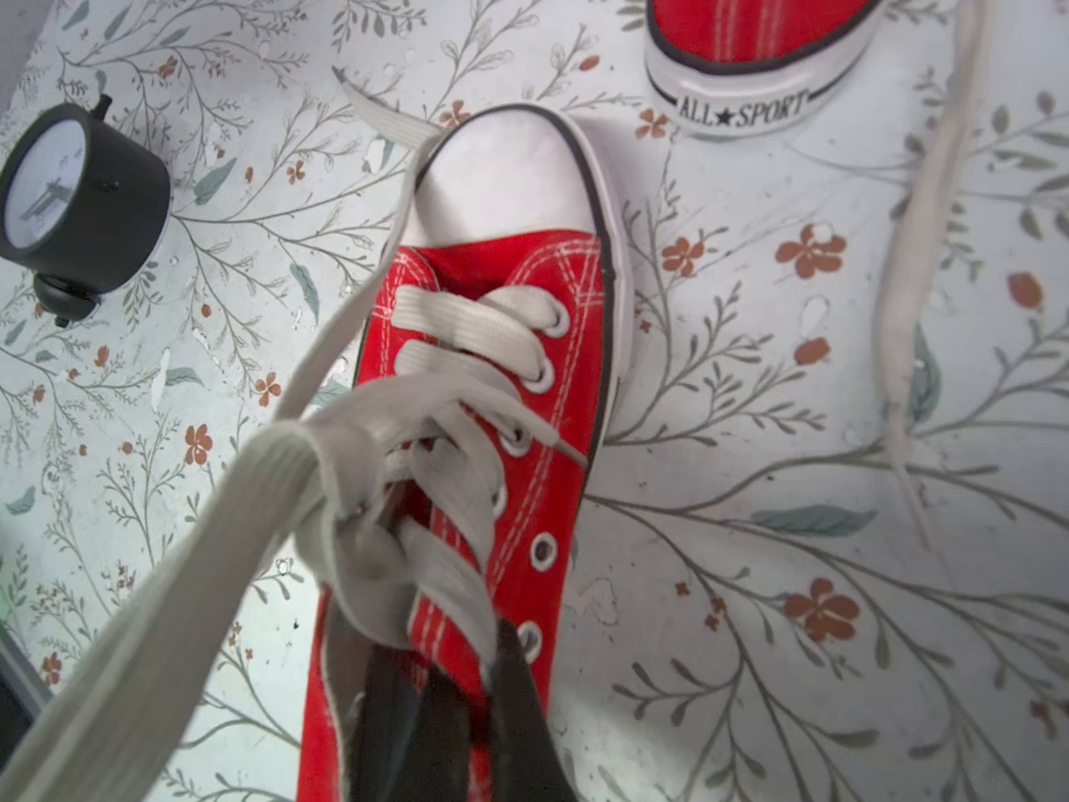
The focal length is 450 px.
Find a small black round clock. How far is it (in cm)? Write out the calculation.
Pixel: (81, 193)
Opposite edges: (21, 137), (135, 271)
Size in pixels = √((135 - 21)² + (271 - 137)²) = 176 px
True size ≈ 9.4 cm
Depth = focal length · true size / size in pixels = 450 · 9.4 / 176 = 24.0 cm
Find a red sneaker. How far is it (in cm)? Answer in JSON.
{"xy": [513, 246], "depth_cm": 13.5}
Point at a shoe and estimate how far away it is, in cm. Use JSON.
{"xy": [745, 62], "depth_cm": 12.3}
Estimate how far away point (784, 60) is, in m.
0.121
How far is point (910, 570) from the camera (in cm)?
11.5
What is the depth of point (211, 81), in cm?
26.8
